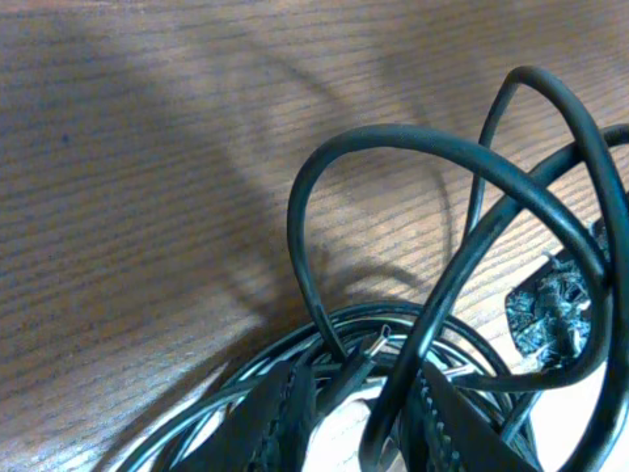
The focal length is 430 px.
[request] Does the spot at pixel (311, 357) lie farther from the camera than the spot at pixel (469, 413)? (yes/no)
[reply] Yes.
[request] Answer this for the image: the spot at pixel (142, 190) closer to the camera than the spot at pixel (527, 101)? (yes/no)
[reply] Yes.
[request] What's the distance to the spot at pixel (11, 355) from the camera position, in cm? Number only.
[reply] 11.8
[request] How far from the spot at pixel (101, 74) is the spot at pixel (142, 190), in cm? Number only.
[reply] 3.6
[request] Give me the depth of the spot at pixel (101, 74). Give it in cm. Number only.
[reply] 13.2
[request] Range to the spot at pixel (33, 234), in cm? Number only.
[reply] 12.2
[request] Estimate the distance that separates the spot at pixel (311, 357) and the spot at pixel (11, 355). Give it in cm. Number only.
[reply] 8.2
